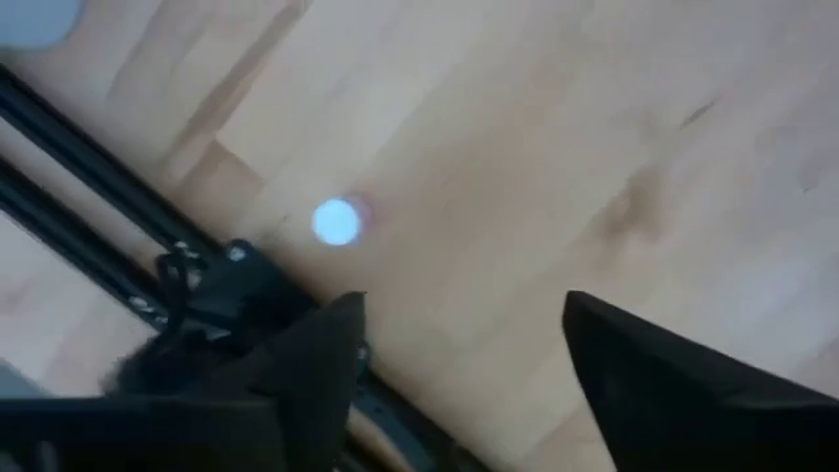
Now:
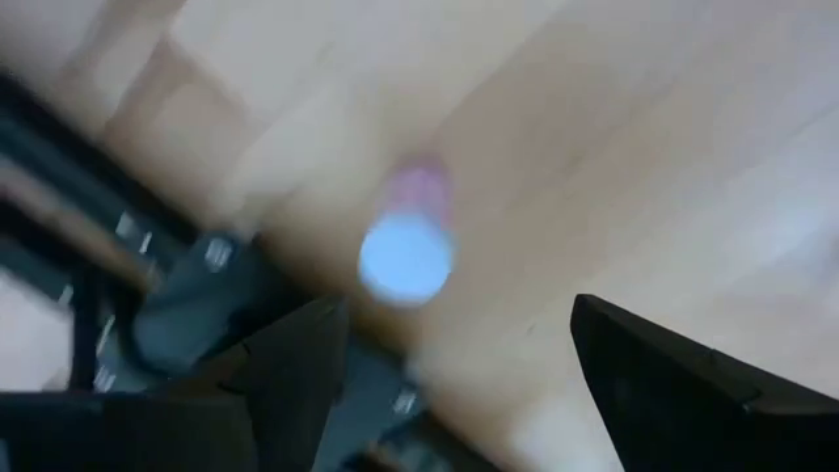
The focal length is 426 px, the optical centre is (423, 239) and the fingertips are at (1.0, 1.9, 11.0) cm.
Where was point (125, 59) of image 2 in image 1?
[191, 153]
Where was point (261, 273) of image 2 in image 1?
[262, 264]
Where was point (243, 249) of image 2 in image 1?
[251, 252]
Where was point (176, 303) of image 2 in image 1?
[209, 290]
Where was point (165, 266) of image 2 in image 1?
[204, 267]
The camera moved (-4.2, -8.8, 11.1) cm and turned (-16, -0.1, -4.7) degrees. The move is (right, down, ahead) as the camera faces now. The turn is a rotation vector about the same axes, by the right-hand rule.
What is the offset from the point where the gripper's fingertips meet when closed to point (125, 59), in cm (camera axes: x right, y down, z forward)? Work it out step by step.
In image 1: (191, 153)
Lens distortion: small
With the camera's turn undone = (191, 153) rotated by (16, 0.1, 4.7) degrees = (180, -4)
Shift in y = -4 - 59 = -63 px
Pixels from centre = -4 - 239 = -243 px
Depth = (focal length * move down - pixels from centre * move ahead) / shift = (426 * (-8.8) - (-243) * 11.1) / (-63) = (-3748.8 - (-2697.3)) / (-63) = -1051.5 / (-63) = 16.7 cm
Right of the camera ~ -11.9 cm
Down from the camera ~ -7.2 cm
Offset = (right, down, depth) - fingertips = (-11.9, -7.2, 16.7) - (1.0, 1.9, 11.0) = (-12.9, -9.1, 5.7) cm
Is that point where the fingertips would close? no
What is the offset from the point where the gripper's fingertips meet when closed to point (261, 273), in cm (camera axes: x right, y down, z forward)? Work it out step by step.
In image 1: (262, 264)
Lens distortion: small
With the camera's turn undone = (262, 264) rotated by (16, 0.1, 4.7) degrees = (262, 130)
Shift in y = 130 - 273 = -143 px
Pixels from centre = 130 - 239 = -109 px
Depth = (focal length * move down - pixels from centre * move ahead) / shift = (426 * (-8.8) - (-109) * 11.1) / (-143) = (-3748.8 - (-1209.9)) / (-143) = -2538.9 / (-143) = 17.8 cm
Right of the camera = (x - centre x) * depth / focal length = (261 - 423) * 17.8 / 426 = -6.8 cm
Down from the camera = (y - centre y) * depth / focal length = (273 - 239) * 17.8 / 426 = 1.4 cm
Offset = (right, down, depth) - fingertips = (-6.8, 1.4, 17.8) - (1.0, 1.9, 11.0) = (-7.8, -0.5, 6.8) cm
Is that point where the fingertips would close? no
